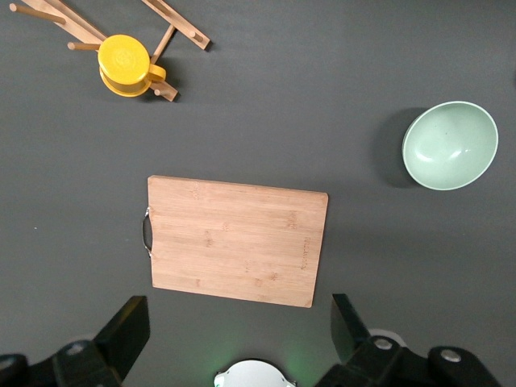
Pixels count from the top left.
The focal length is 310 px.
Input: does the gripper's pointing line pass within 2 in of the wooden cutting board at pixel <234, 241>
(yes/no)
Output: No.
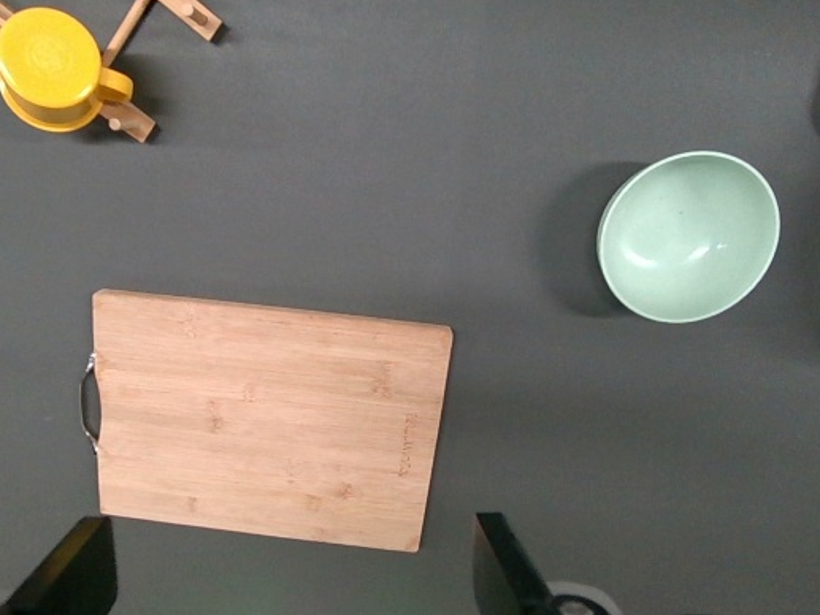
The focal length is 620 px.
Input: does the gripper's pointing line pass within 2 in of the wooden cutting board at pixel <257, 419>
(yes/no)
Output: No.
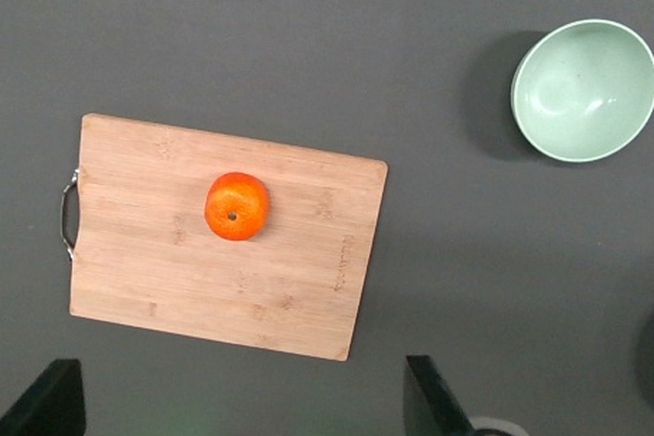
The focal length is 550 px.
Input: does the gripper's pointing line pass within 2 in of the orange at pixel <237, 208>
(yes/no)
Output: Yes.
